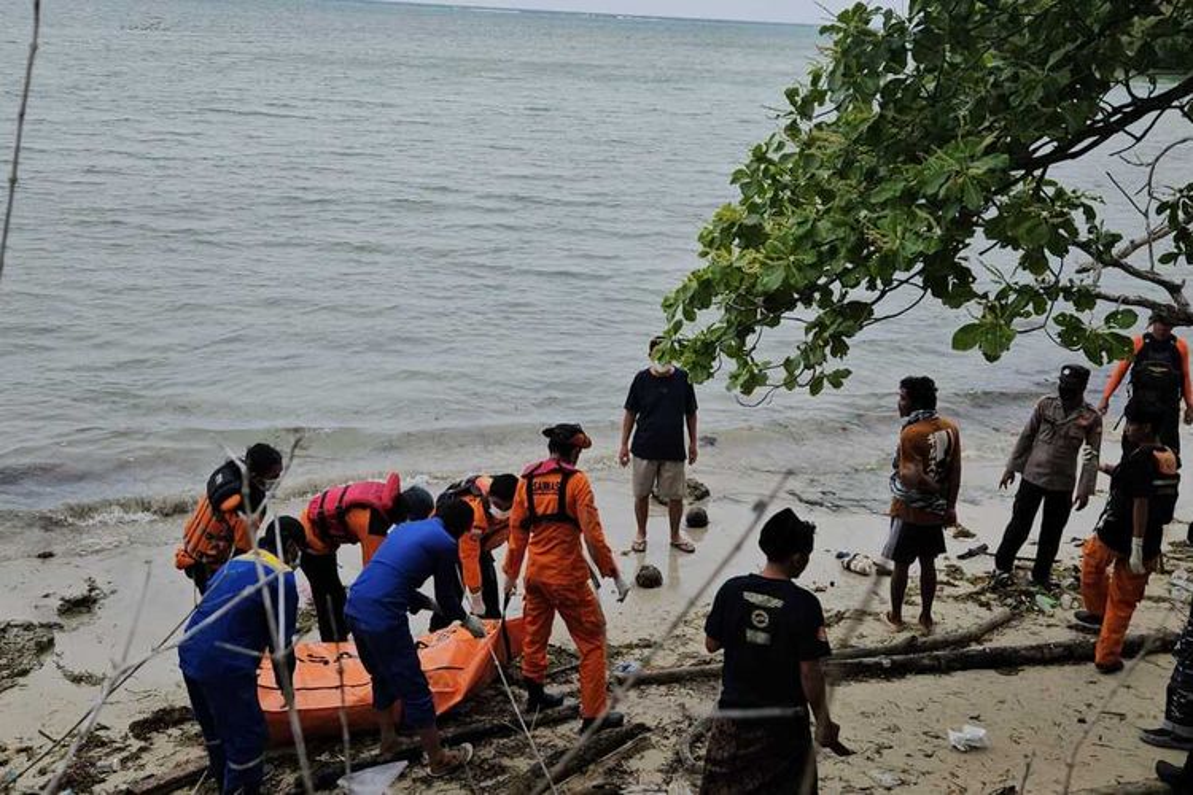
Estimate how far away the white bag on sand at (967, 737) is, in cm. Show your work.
Endpoints: (947, 737), (988, 737)
True span ≈ 22.8 cm
Span in pixels = 988 - 947 = 41 px
Focal length ≈ 1190 px
Distance from the camera = focal length · true span / span in pixels = 1190 · 22.8 / 41 = 661.8 cm
